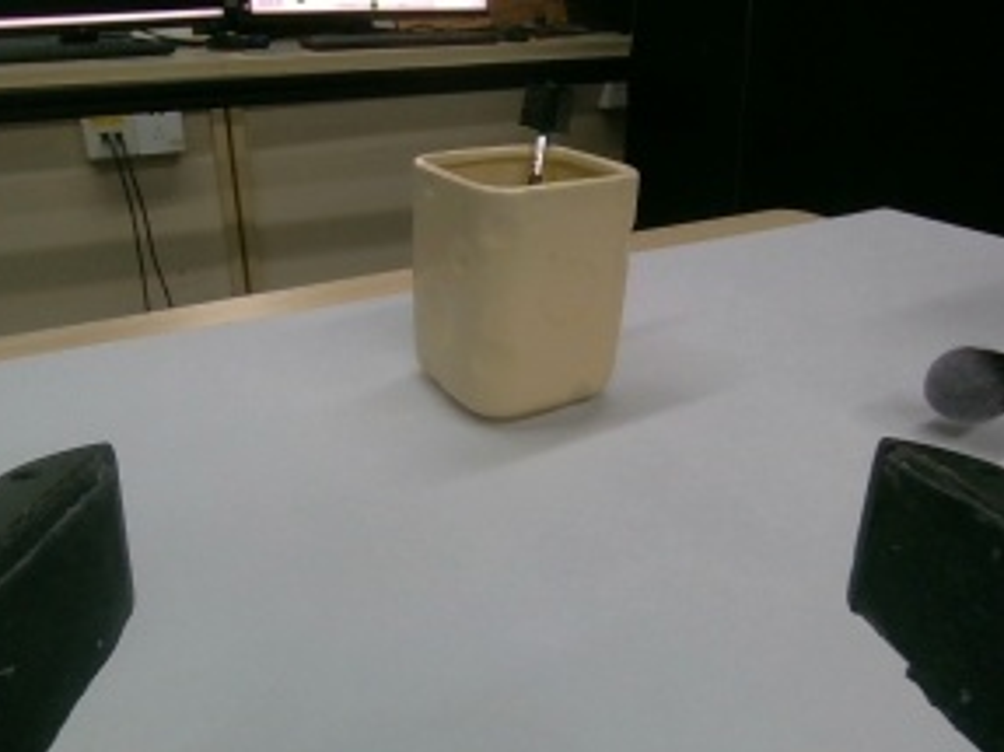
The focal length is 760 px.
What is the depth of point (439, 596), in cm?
25.7
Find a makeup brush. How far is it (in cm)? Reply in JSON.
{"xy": [981, 379], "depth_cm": 32.9}
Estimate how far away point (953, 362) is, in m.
0.34
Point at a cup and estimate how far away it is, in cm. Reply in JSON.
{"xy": [519, 243], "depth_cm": 30.7}
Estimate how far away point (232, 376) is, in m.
0.40
